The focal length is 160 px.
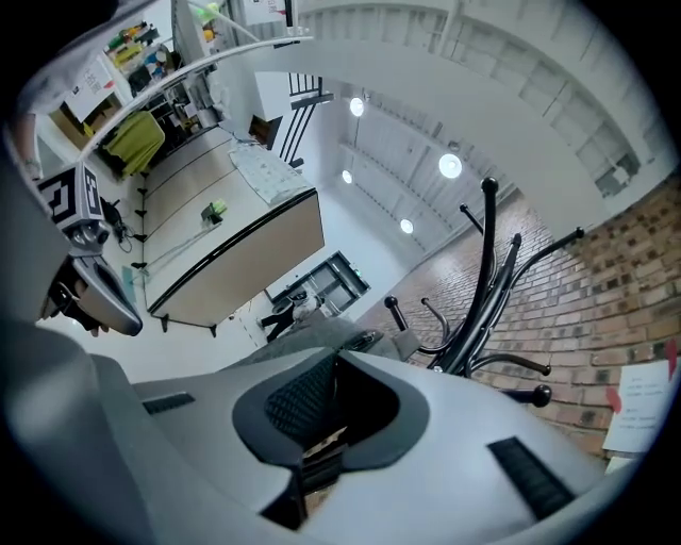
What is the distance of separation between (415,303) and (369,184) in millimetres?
4684

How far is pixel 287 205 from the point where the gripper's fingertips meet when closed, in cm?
126.0

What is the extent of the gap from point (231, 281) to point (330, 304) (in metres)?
3.752

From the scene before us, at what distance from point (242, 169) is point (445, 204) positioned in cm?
458.2

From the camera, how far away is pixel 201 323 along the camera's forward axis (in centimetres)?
140.6

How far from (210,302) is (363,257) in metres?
4.429

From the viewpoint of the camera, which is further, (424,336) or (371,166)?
(371,166)

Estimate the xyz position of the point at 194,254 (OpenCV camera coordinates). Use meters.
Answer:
(-1.118, -0.119, 1.010)

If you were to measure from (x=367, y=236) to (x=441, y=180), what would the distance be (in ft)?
9.175

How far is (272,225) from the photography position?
1201mm

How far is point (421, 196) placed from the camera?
13.563ft

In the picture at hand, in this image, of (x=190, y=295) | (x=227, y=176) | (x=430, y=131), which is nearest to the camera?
(x=190, y=295)

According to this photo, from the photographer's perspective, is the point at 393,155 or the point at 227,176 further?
the point at 393,155

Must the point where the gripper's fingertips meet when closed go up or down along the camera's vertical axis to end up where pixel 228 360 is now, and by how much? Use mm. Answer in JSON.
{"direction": "down", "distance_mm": 1021}

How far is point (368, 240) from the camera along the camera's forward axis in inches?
209.51

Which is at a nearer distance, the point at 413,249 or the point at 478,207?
the point at 478,207

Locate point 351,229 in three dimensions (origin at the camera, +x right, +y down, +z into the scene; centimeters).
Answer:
(47.8, -139.6, 540.1)

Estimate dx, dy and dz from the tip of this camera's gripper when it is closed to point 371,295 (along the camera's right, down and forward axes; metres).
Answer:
(1.047, 0.716, 4.700)

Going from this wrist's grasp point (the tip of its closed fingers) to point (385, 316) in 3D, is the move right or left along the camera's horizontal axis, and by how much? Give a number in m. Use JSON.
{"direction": "right", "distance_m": 0.825}

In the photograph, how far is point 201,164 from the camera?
144.3 cm

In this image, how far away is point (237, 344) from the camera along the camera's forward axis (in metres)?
1.972

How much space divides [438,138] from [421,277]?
10.533 ft

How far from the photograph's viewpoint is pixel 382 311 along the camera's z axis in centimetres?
318.7

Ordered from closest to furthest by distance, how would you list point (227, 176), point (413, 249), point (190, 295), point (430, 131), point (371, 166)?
point (190, 295) < point (227, 176) < point (430, 131) < point (371, 166) < point (413, 249)

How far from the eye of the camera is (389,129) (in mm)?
3373

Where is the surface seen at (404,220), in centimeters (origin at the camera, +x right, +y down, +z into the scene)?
(218.5, -160.4, 489.9)

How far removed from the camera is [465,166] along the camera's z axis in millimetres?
2652
